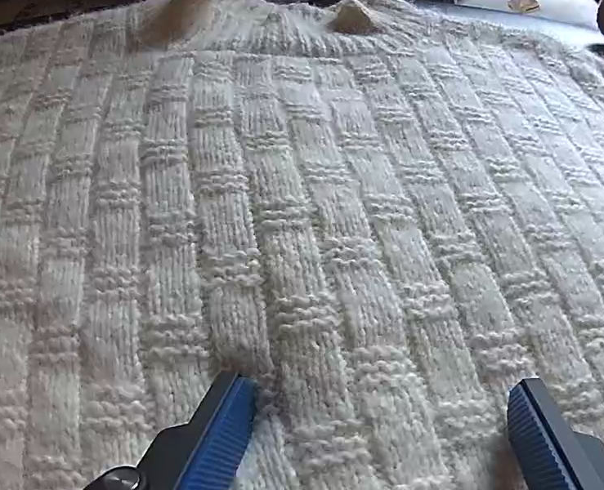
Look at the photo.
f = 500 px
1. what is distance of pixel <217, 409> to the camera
It's roughly 102 millimetres from the lens.
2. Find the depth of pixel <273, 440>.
It's roughly 116 millimetres from the lens.
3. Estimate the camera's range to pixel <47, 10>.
522 millimetres from the camera.
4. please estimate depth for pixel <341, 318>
Looks like 136 millimetres.
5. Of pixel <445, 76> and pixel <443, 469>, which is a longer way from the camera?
Farther: pixel <445, 76>
